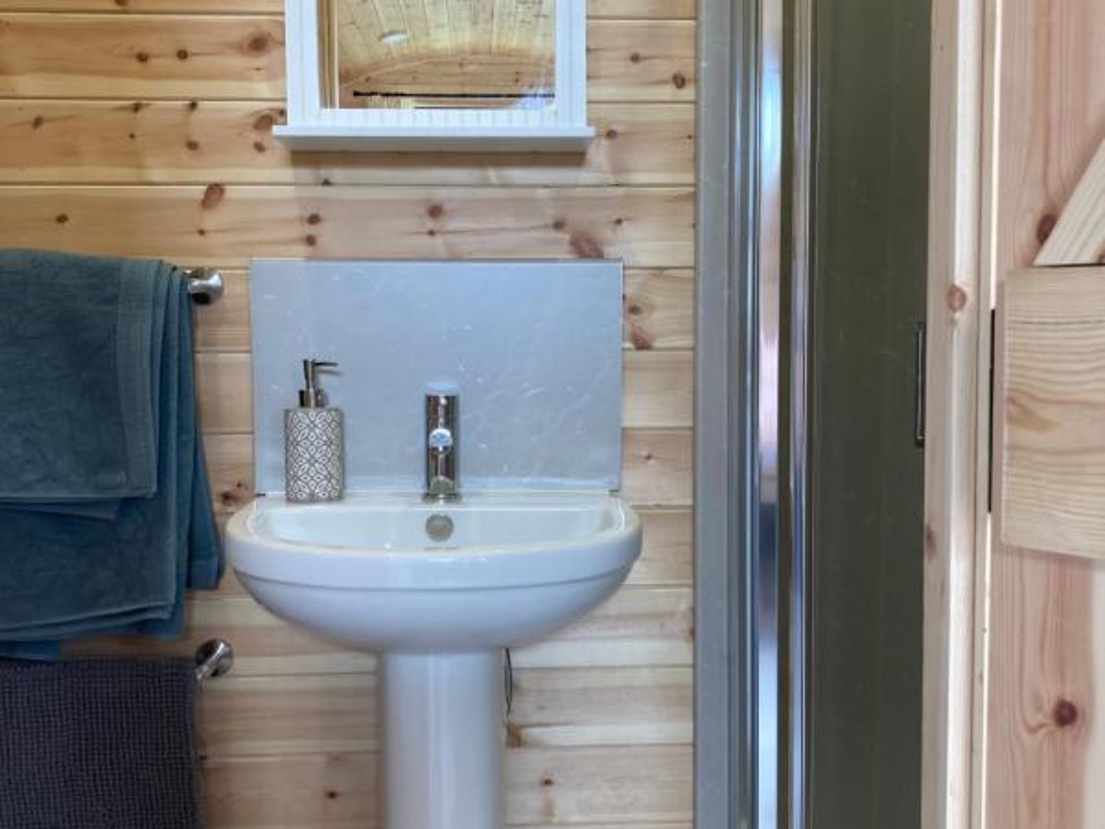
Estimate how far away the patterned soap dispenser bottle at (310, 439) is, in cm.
138.1
